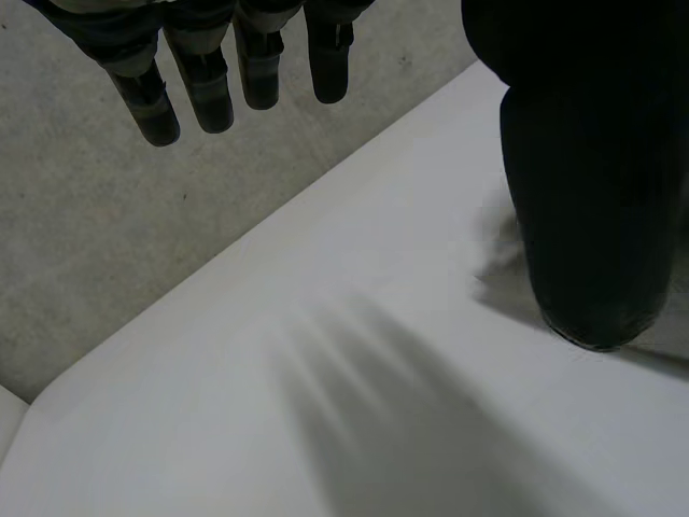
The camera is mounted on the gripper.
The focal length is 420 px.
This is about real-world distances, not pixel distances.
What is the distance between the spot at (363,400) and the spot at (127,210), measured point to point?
around 496 millimeters
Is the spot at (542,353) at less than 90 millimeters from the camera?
no
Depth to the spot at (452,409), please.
around 217 millimeters
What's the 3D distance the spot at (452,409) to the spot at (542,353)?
around 54 millimeters
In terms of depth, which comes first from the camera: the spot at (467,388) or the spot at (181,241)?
the spot at (467,388)
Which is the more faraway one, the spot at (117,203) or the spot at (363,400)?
the spot at (117,203)
